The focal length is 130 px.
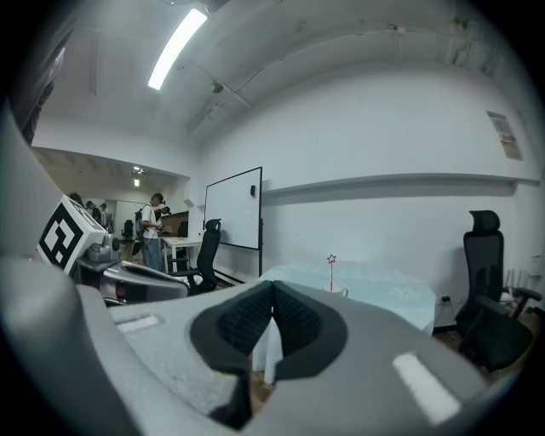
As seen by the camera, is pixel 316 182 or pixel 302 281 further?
pixel 316 182

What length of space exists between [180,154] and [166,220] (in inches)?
130.59

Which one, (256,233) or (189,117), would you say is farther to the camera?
(189,117)

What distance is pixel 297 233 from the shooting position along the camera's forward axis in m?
1.39

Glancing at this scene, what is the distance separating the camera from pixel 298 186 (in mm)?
1279

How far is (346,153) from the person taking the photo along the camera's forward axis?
3.307 ft

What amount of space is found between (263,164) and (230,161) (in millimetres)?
775

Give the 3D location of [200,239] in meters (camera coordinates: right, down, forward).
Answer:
(-1.461, 0.440, 2.356)

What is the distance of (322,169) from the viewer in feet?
3.69

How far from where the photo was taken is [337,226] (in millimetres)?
1157

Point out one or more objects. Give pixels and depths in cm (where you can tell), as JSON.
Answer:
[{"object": "cup", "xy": [338, 290], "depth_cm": 42.1}, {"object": "stick", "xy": [331, 271]}]

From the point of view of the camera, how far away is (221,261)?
2135 millimetres

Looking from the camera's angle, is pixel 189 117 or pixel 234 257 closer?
pixel 234 257

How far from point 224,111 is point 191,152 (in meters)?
1.31

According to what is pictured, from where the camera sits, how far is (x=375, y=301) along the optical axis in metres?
0.41

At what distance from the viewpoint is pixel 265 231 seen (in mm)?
1647

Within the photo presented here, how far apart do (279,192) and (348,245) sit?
94.2 cm

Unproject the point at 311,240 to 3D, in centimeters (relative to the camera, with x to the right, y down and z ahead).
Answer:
(39.0, 23.8, 129.8)
